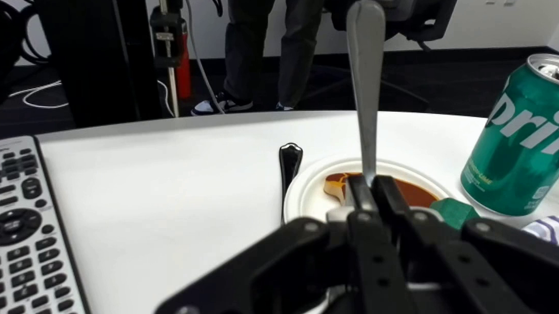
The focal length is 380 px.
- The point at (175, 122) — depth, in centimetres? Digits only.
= 37.7
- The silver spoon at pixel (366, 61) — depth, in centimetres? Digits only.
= 16.3
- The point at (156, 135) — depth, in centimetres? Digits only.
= 35.8
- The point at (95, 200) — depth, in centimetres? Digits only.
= 29.1
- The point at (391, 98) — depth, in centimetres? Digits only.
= 189.6
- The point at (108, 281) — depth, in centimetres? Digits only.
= 23.9
